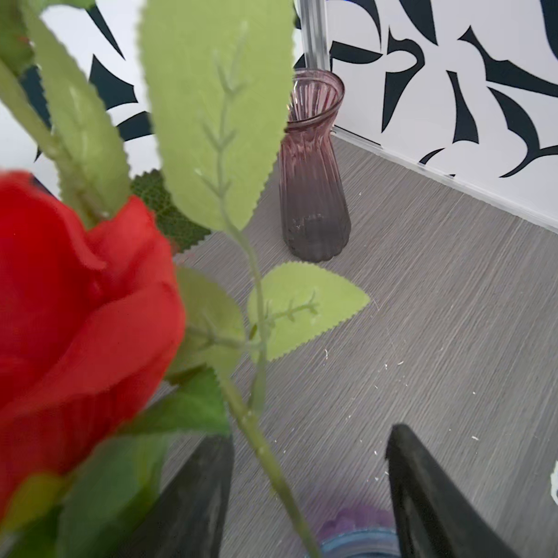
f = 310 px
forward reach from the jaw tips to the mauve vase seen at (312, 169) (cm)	30.3
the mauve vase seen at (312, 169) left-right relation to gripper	right
